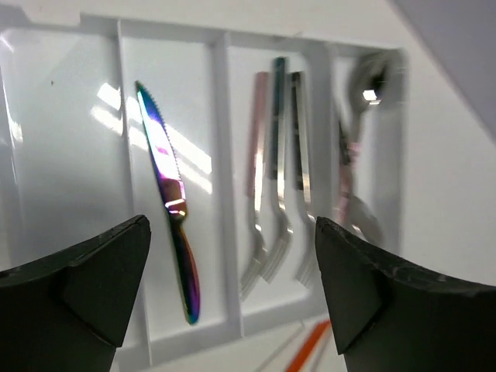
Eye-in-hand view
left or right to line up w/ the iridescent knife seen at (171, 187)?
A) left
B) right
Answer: A)
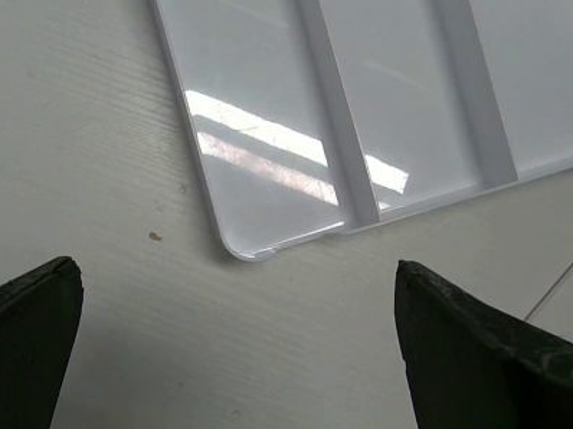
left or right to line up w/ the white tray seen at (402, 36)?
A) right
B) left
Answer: A)
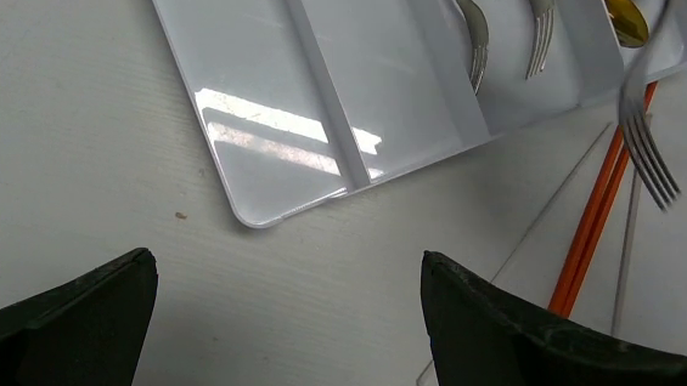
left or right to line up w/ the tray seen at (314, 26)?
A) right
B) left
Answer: A)
